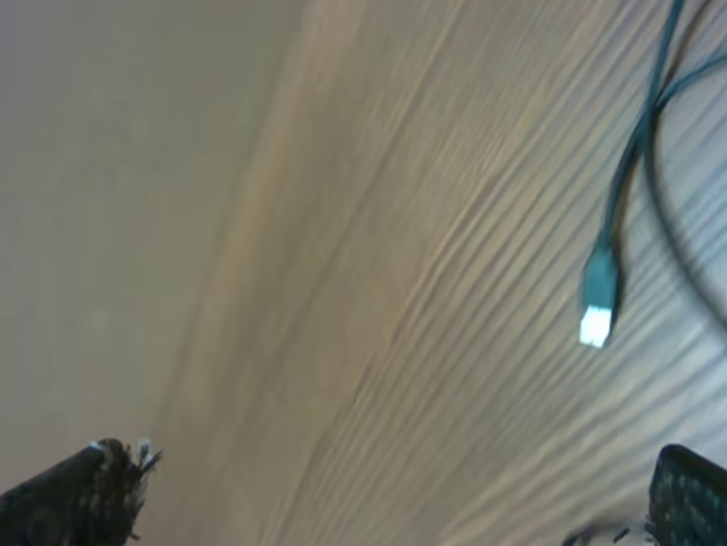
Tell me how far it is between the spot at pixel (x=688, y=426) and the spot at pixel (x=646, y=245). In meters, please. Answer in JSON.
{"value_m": 0.078}

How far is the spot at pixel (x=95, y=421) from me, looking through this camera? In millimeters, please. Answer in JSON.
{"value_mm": 738}

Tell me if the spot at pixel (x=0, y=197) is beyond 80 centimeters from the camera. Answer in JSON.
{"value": false}

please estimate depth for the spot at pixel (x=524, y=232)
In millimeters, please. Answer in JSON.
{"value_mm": 279}

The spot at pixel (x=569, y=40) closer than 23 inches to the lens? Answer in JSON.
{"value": true}

